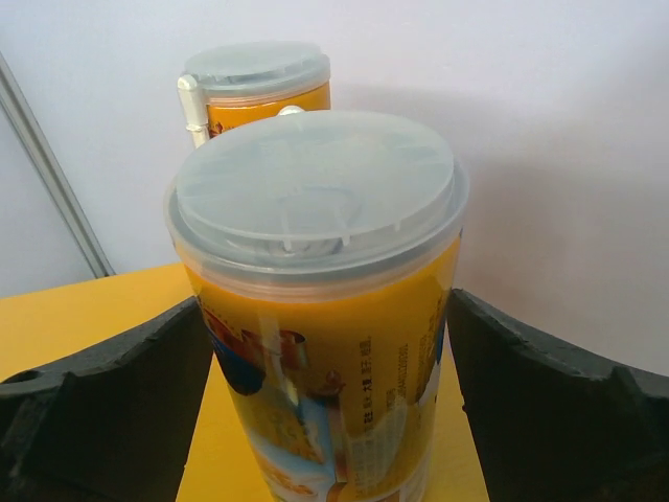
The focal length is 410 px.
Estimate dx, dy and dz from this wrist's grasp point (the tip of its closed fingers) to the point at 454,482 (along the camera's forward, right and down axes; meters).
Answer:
(0.021, 0.051, 0.081)

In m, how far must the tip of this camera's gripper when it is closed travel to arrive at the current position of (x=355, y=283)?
0.080

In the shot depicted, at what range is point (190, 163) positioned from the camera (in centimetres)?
9.2

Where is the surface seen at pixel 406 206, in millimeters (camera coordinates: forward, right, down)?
(74, 12, -8)

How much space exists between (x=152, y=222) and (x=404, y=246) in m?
0.670

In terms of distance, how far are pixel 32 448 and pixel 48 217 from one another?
86.3cm

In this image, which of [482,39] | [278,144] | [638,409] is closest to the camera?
[638,409]

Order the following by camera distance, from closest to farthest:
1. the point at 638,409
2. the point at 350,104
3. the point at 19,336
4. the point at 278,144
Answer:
the point at 638,409 → the point at 278,144 → the point at 19,336 → the point at 350,104

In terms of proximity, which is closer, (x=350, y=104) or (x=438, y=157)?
(x=438, y=157)

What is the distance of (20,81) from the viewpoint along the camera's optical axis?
2.070 feet

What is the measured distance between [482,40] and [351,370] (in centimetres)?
27.3

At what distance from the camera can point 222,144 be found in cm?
9.8

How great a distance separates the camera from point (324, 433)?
97 mm

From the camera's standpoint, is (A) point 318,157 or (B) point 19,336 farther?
(B) point 19,336

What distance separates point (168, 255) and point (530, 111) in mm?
600

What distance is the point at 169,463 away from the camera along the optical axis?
10.5 cm

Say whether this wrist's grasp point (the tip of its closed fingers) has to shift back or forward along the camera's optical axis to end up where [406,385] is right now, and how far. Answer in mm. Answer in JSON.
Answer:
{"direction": "back", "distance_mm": 55}

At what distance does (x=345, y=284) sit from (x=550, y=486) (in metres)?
0.060

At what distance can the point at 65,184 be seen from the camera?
746mm

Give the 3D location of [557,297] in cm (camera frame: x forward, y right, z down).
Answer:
(35.0, 19.0, 4.0)

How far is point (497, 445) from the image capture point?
105 millimetres

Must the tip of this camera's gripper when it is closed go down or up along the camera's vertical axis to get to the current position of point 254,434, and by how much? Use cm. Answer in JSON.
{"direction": "down", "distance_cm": 3.4}

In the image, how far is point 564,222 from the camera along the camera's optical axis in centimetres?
31.2

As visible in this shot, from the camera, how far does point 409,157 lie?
0.087m

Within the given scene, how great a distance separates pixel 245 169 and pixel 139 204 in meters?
0.638

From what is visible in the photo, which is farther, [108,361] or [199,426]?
[199,426]

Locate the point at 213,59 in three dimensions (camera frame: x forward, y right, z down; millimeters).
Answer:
(177, -54, -84)
